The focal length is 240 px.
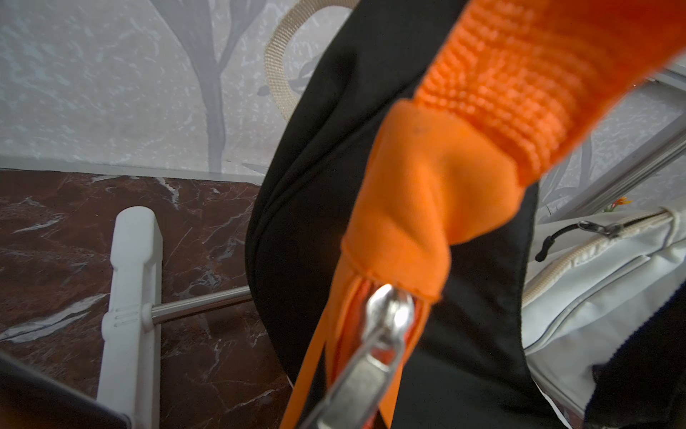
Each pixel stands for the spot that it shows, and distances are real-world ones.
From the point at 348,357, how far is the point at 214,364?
22.9 cm

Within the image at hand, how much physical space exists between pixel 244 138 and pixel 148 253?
0.215m

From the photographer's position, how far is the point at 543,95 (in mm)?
47

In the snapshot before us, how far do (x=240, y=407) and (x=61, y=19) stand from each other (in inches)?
15.66

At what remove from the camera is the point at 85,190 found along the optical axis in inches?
11.74

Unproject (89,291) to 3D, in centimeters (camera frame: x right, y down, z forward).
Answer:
(-24.9, 7.2, 23.7)

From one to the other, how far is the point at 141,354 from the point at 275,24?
13.87 inches

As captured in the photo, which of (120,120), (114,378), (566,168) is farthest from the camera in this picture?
(566,168)

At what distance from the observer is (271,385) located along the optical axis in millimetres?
233

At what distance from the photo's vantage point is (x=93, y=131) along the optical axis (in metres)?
0.318

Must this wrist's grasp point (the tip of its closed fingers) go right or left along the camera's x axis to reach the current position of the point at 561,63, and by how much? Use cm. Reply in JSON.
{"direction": "right", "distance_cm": 4.2}

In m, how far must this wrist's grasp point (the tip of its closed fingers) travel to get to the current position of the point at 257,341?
0.197

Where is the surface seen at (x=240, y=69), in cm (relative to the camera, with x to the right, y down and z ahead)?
(-13.6, -18.0, 32.1)

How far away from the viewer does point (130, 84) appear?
29.7 centimetres

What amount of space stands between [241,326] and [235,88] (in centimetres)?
29.0

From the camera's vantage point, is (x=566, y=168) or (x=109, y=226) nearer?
(x=109, y=226)

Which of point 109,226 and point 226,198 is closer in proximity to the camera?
point 109,226

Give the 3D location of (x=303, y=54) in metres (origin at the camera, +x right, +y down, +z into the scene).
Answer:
(-0.053, -0.206, 0.333)

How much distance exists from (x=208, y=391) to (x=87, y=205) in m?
0.254

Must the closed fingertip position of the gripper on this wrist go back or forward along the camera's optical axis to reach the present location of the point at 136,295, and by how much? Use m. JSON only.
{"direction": "forward", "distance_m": 0.117}

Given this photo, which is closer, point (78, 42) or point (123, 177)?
point (78, 42)

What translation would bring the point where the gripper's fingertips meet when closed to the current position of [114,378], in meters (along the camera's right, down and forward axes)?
(-0.169, 0.064, 0.083)

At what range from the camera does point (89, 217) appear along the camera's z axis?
28.0 centimetres

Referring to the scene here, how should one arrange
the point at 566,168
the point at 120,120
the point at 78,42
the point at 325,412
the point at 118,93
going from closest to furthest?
the point at 325,412 → the point at 78,42 → the point at 118,93 → the point at 120,120 → the point at 566,168

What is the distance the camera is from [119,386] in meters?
0.175

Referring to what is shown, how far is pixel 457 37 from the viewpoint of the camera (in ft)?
0.168

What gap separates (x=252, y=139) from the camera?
0.394 meters
